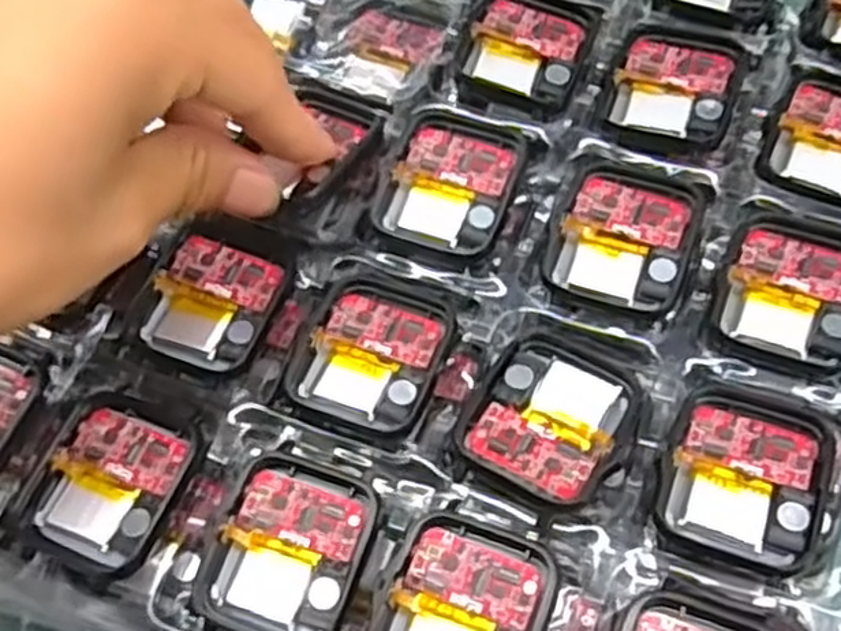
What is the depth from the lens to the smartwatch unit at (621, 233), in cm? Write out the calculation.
Edge pixels: (553, 230), (686, 266)
True size across the line of sight ≈ 3.8 cm
Size in pixels = √((686 − 553)² + (266 − 230)²) = 138 px
Focal length ≈ 900 px
Distance from the camera = focal length × true size ÷ size in pixels = 900 × 3.8 ÷ 138 = 24.8 cm
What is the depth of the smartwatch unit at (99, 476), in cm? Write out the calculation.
Edge pixels: (160, 407), (75, 572)
True size across the line of sight ≈ 4.7 cm
Size in pixels = √((160 − 75)² + (572 − 407)²) = 186 px
Distance from the camera = focal length × true size ÷ size in pixels = 900 × 4.7 ÷ 186 = 22.7 cm
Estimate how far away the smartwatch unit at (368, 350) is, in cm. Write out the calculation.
Edge pixels: (391, 290), (335, 422)
True size across the line of sight ≈ 3.8 cm
Size in pixels = √((391 − 335)² + (422 − 290)²) = 143 px
Distance from the camera = focal length × true size ÷ size in pixels = 900 × 3.8 ÷ 143 = 23.9 cm
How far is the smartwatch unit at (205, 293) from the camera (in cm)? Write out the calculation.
Edge pixels: (258, 230), (184, 363)
True size across the line of sight ≈ 4.2 cm
Size in pixels = √((258 − 184)² + (363 − 230)²) = 152 px
Distance from the camera = focal length × true size ÷ size in pixels = 900 × 4.2 ÷ 152 = 24.9 cm
